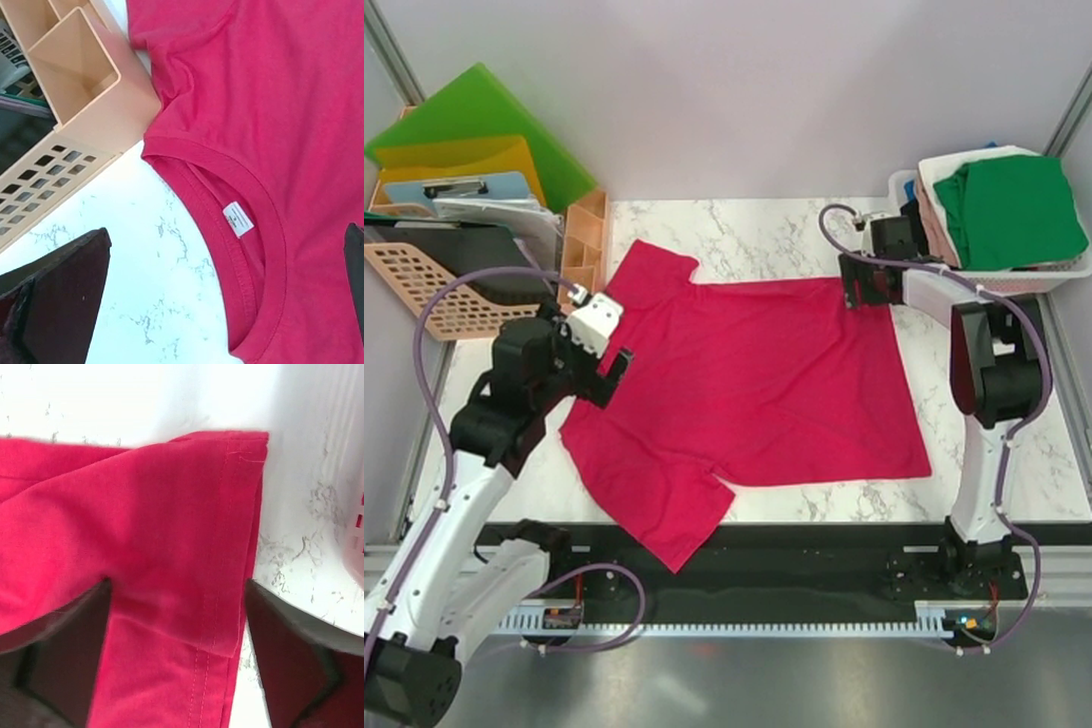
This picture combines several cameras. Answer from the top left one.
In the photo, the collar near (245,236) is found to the right of the gripper.
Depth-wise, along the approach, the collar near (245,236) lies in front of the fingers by 106 mm.
